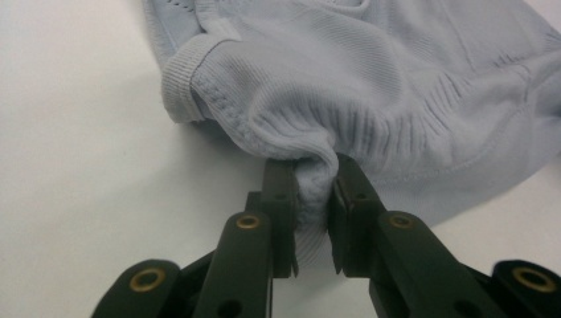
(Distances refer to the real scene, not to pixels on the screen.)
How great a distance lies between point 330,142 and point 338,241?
0.033 metres

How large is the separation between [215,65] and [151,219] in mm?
81

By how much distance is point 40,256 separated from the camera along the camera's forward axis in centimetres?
11.8

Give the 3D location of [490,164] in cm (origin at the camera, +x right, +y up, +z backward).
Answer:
(12.5, -0.3, -17.0)

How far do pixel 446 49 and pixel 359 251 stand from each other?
19.1cm

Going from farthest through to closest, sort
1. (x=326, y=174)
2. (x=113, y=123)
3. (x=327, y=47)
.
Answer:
(x=327, y=47) > (x=113, y=123) > (x=326, y=174)

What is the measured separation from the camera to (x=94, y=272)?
12.1 cm

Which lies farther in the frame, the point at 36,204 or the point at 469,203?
the point at 469,203

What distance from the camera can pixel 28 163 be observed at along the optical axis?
5.16 inches

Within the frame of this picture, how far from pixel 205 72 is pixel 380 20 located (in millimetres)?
174

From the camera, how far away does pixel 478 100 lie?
0.169 metres

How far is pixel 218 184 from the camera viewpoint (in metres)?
0.148

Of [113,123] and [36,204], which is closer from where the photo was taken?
[36,204]

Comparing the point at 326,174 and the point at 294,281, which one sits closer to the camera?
the point at 326,174

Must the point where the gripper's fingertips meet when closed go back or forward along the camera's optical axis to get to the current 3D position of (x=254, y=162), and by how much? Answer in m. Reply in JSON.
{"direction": "forward", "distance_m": 0.044}

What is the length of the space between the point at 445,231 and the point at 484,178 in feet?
0.137

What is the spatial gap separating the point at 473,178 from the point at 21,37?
0.871 ft

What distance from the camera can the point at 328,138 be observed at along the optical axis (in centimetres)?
9.8

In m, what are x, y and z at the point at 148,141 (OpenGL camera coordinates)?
(-0.068, 0.009, -0.149)

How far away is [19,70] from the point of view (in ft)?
0.482

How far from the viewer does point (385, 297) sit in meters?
0.068

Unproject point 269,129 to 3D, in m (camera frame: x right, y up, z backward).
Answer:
(-0.004, 0.010, -0.093)

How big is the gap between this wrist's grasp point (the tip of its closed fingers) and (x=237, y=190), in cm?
4.9

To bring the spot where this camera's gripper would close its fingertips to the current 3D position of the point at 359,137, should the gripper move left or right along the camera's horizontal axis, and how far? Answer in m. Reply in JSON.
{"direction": "right", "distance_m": 0.019}

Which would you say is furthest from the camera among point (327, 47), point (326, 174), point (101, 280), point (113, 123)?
point (327, 47)

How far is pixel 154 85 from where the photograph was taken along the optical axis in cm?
16.2

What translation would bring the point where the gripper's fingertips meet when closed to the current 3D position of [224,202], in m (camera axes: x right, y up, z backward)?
(-0.038, -0.014, -0.032)
